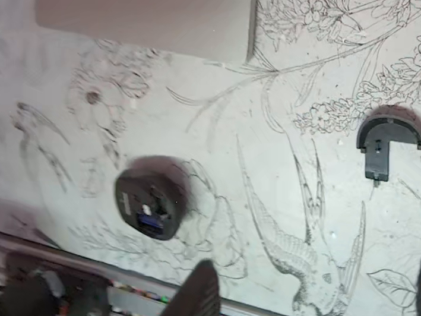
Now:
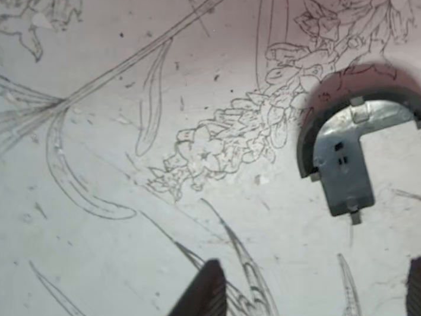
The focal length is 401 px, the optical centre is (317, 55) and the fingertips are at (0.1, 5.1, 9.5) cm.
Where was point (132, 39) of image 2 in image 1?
[311, 57]
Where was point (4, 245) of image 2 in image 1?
[231, 122]
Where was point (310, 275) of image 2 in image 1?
[346, 205]
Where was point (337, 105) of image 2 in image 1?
[382, 120]
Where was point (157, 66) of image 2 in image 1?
[315, 71]
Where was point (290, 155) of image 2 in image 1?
[355, 135]
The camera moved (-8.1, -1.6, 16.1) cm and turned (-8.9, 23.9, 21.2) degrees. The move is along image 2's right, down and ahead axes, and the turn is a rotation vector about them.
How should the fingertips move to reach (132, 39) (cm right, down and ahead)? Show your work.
Same point in image 1: (311, 57)
Lens distortion: small, but non-square pixels can throw off triangulation
Depth ≈ 14.3 cm
Right of the camera = (x − centre x) × depth ÷ focal length = (132 − 317) × 14.3 ÷ 401 = -6.6 cm
Down from the camera = (y − centre y) × depth ÷ focal length = (39 − 55) × 14.3 ÷ 401 = -0.6 cm
Offset = (right, down, depth) − fingertips = (-6.6, -0.6, 14.3) − (0.1, 5.1, 9.5) = (-6.7, -5.7, 4.8) cm
Between the fingers? no
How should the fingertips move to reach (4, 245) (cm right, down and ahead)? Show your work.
Same point in image 1: (231, 122)
Lens distortion: small
Corrected for the turn = (231, 122) rotated by (8.9, -23.9, -21.2) degrees = (61, 131)
Shift in y = 131 − 245 = -114 px
Pixels from centre = 131 − 55 = 76 px
Depth = (focal length × move down − pixels from centre × move ahead) ÷ shift = (401 × (-1.6) − 76 × 16.1) ÷ (-114) = (-641.6 − 1223.6) ÷ (-114) = -1865.2 ÷ (-114) = 16.4 cm
Right of the camera ≈ -12.8 cm
Down from the camera ≈ 7.2 cm
Offset = (right, down, depth) − fingertips = (-12.8, 7.2, 16.4) − (0.1, 5.1, 9.5) = (-12.9, 2.1, 6.9) cm
Between the fingers? no
